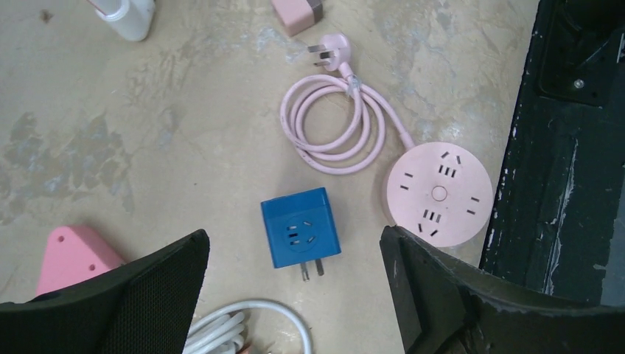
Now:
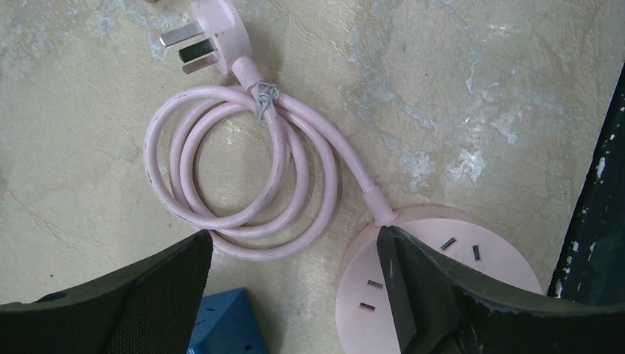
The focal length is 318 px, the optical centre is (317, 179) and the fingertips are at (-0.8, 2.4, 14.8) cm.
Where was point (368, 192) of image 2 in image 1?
[403, 133]
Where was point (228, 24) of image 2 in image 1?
[344, 45]
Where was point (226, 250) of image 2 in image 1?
[317, 166]
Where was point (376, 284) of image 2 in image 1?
[409, 175]
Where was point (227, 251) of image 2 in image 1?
[318, 167]
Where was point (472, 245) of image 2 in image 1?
[456, 155]
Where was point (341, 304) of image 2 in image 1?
[390, 187]
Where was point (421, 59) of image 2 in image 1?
[428, 76]
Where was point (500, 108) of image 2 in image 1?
[466, 101]
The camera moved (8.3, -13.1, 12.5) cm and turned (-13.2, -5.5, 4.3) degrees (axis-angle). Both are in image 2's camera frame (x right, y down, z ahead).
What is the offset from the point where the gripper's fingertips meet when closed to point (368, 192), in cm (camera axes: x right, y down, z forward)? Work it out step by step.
In image 1: (403, 133)
Lens distortion: small
Without the rotation = (403, 133) rotated by (13.2, 5.5, -4.3) degrees = (437, 43)
Shift in y = 43 - 192 = -149 px
Pixels from centre = 43 - 179 = -136 px
Depth = (focal length * move down - pixels from centre * move ahead) / shift = (318 * (-13.1) - (-136) * 12.5) / (-149) = (-4165.8 - (-1700)) / (-149) = -2465.8 / (-149) = 16.5 cm
Right of the camera = (x - centre x) * depth / focal length = (368 - 317) * 16.5 / 318 = 2.6 cm
Down from the camera = (y - centre y) * depth / focal length = (192 - 179) * 16.5 / 318 = 0.7 cm
From the fingertips = (right, down, depth) - fingertips = (2.6, 0.7, 16.5) - (-0.8, 2.4, 14.8) = (3.4, -1.7, 1.7) cm
Between the fingers? no
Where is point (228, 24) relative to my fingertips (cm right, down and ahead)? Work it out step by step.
In image 1: (344, 45)
Lens distortion: small
Without the rotation = (344, 45) rotated by (13.2, 5.5, -4.3) degrees = (366, -58)
Shift in x = 366 - 228 = 138 px
Pixels from centre = 366 - 317 = 49 px
Depth = (focal length * move right - pixels from centre * move ahead) / shift = (318 * 8.3 - 49 * 12.5) / 138 = (2639.4 - 612.5) / 138 = 2026.9 / 138 = 14.7 cm
Right of the camera = (x - centre x) * depth / focal length = (228 - 317) * 14.7 / 318 = -4.1 cm
Down from the camera = (y - centre y) * depth / focal length = (24 - 179) * 14.7 / 318 = -7.2 cm
From the fingertips = (right, down, depth) - fingertips = (-4.1, -7.2, 14.7) - (-0.8, 2.4, 14.8) = (-3.3, -9.6, -0.1) cm
Between the fingers? no
